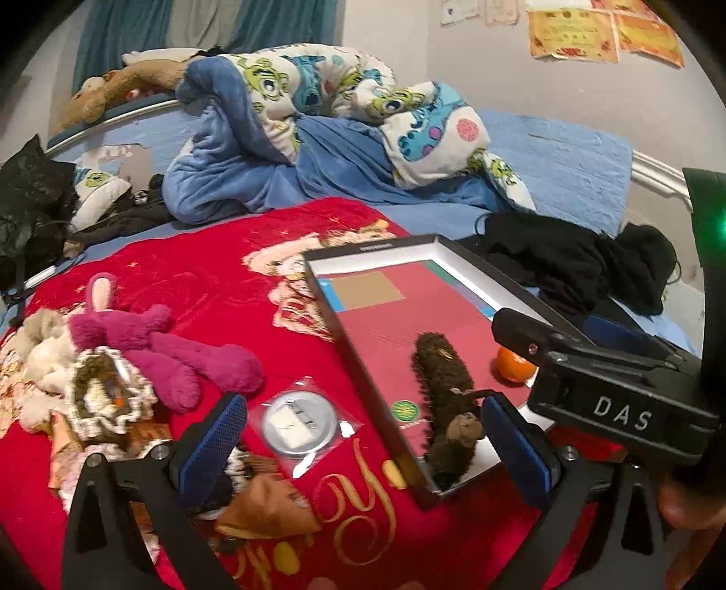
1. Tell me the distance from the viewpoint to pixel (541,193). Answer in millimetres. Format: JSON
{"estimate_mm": 748}
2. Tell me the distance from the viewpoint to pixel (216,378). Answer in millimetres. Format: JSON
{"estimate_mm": 182}
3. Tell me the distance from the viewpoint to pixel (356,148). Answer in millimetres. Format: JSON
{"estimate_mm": 753}
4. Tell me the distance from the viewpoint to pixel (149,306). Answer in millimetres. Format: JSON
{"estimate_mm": 307}
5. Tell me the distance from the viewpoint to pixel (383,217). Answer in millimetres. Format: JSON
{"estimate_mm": 581}
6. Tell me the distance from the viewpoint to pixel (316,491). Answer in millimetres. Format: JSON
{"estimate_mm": 144}
